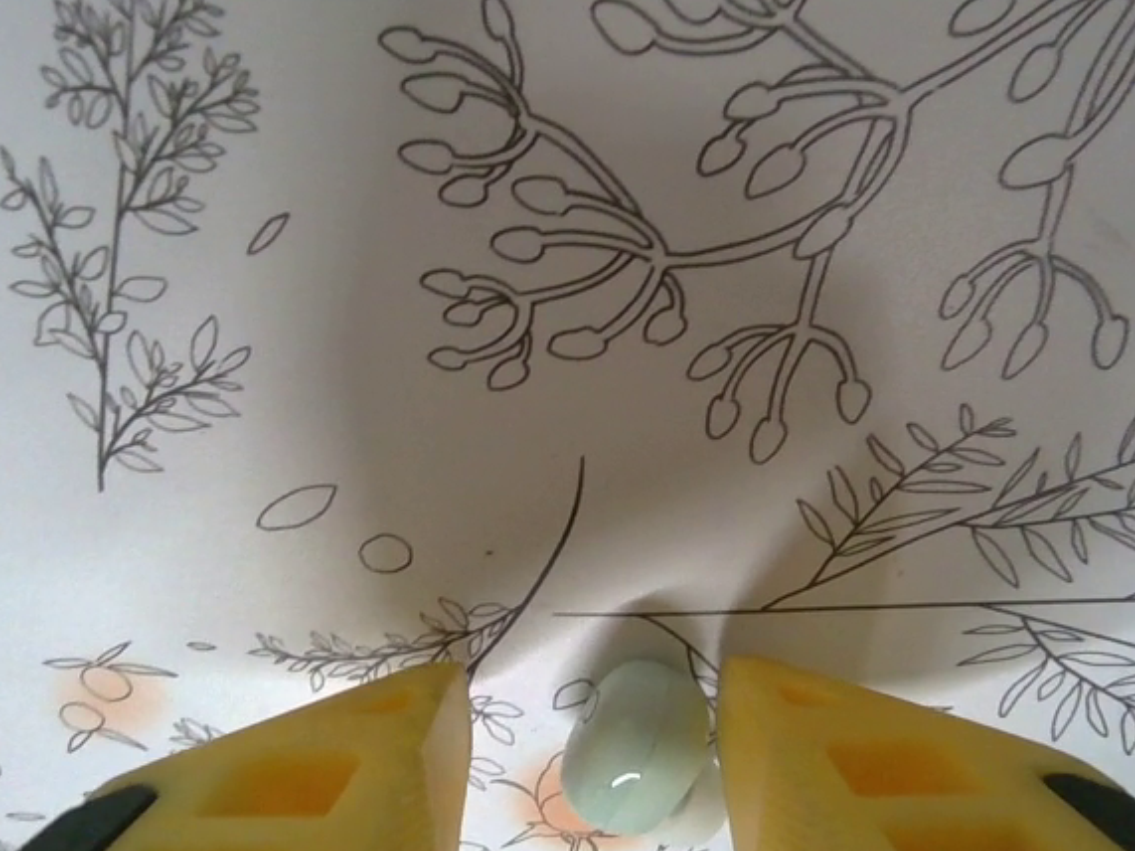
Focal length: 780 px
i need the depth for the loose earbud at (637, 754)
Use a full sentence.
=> In this image, the depth of the loose earbud at (637, 754) is roughly 9.0 cm.
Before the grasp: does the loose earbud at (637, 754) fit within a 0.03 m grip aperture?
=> Yes
